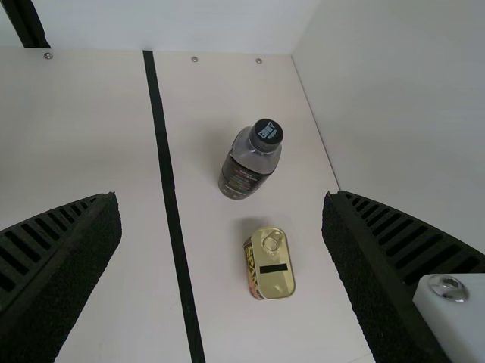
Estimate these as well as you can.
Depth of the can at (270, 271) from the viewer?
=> Somewhere near 41.8 centimetres.
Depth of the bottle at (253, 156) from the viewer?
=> Somewhere near 38.3 centimetres.
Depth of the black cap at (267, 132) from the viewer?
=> Somewhere near 36.4 centimetres.
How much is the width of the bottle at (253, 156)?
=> Approximately 6.3 centimetres.
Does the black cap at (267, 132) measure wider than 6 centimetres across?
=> no
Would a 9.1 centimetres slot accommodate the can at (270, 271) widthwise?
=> yes
